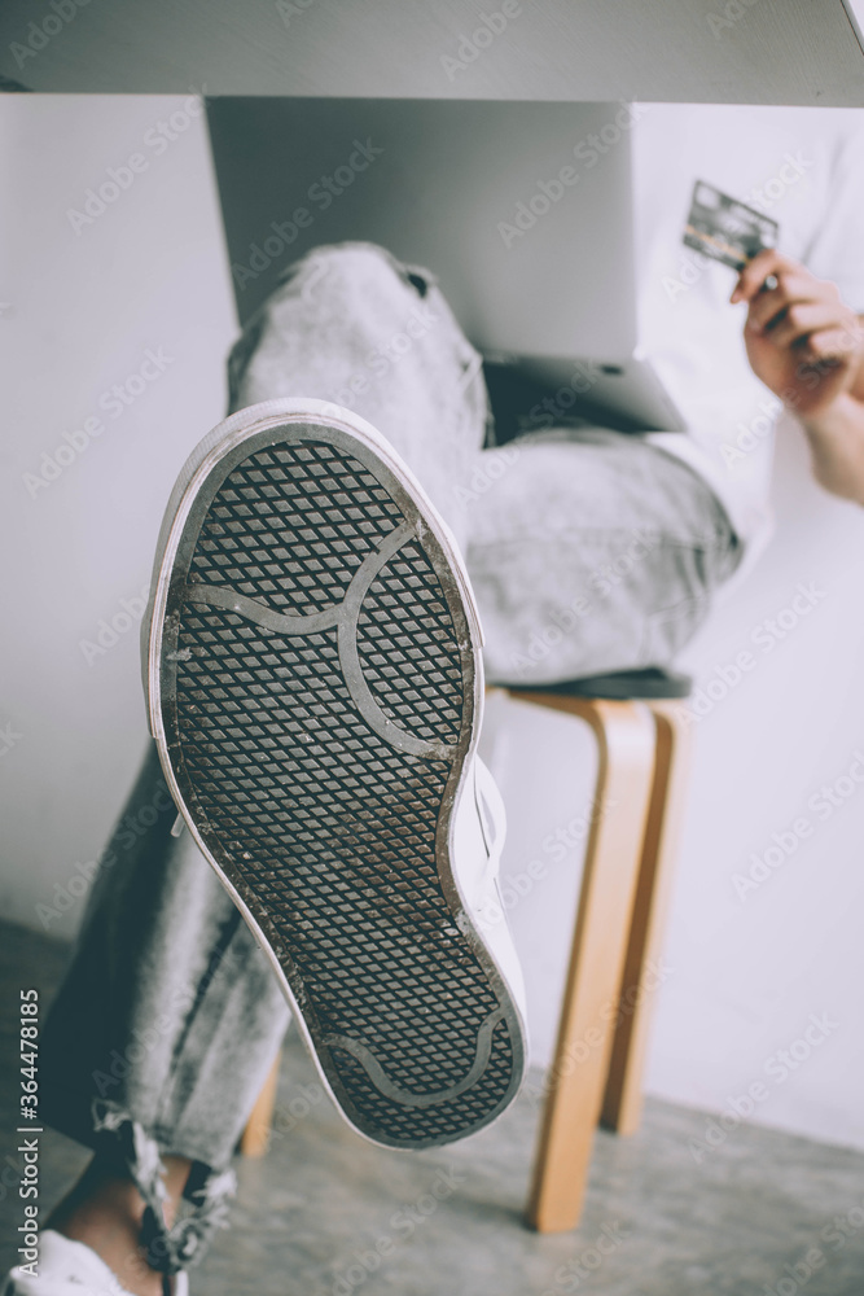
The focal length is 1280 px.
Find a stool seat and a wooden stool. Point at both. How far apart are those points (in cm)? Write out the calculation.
Stool seat: at (622, 686), depth ≈ 101.6 cm
Wooden stool: at (599, 929), depth ≈ 100.0 cm
Offset in the image plane ≈ 19.1 cm
Depth offset = 101.6 - 100.0 = 1.6 cm
Straight-line distance = sqrt(offset in the image plane^2 + depth offset^2) = sqrt(19.1^2 + 1.6^2) = 19.2 cm
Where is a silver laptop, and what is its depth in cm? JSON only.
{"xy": [457, 223], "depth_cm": 96.3}
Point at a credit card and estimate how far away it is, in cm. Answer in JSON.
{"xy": [727, 227], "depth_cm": 107.1}
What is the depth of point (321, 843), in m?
0.71
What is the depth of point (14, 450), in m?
1.19
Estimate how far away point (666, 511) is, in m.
0.97
